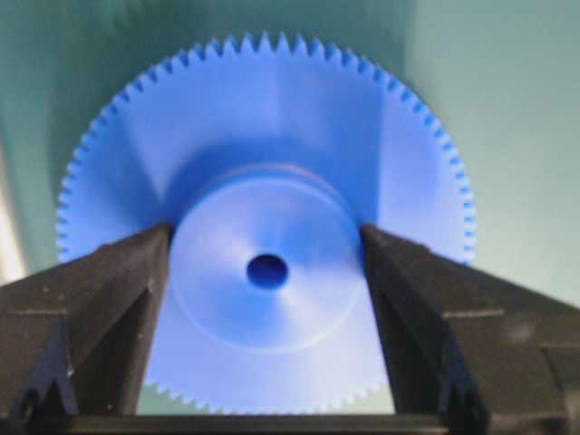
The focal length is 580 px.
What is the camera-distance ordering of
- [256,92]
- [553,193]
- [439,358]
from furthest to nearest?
[553,193]
[256,92]
[439,358]

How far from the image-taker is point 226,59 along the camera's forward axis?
15.0 cm

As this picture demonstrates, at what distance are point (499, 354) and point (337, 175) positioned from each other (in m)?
0.080

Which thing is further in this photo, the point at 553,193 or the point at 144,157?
the point at 553,193

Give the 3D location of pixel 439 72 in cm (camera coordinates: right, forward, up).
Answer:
(4.8, 17.3, 4.2)

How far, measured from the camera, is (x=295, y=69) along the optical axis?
0.150 meters

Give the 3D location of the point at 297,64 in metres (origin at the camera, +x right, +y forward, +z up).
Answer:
(0.005, 0.150, 0.039)

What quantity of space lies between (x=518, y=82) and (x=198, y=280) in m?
0.112

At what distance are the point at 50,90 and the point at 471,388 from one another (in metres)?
0.145

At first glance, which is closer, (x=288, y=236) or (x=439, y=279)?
(x=439, y=279)

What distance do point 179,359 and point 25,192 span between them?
0.237ft

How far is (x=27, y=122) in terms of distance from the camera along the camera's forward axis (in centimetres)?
17.6

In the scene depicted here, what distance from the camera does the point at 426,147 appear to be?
0.514ft

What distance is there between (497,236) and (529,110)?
42mm

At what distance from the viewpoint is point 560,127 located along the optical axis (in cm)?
18.0

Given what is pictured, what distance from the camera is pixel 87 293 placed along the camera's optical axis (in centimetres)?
10.8

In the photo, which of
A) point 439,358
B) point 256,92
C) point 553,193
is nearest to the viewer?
point 439,358

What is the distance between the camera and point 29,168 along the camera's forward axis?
0.181 metres

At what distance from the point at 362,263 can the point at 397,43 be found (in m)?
0.067

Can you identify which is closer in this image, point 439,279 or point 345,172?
point 439,279

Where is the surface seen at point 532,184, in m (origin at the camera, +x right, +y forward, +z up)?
(0.082, 0.186, 0.009)

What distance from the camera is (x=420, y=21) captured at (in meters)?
0.168

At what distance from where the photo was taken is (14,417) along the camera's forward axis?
0.080 meters
